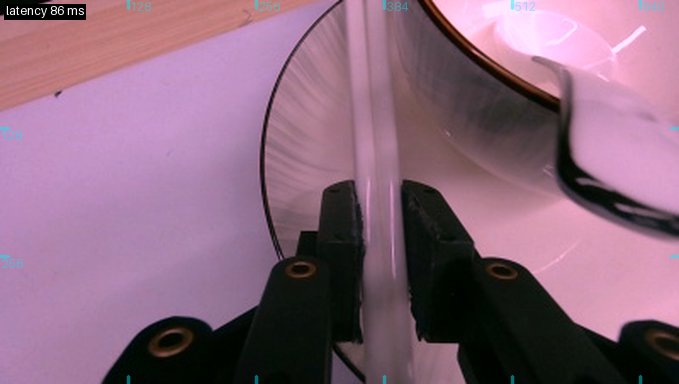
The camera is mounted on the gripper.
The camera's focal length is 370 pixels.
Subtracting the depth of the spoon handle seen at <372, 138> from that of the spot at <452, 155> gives 0.031 metres.
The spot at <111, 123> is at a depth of 0.158 metres.
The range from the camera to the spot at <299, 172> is 0.123 metres.
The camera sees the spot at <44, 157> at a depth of 0.153 metres.
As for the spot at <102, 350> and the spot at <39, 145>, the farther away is the spot at <39, 145>.
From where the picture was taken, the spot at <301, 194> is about 0.116 metres away.
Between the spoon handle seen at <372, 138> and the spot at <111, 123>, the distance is 0.120 metres.
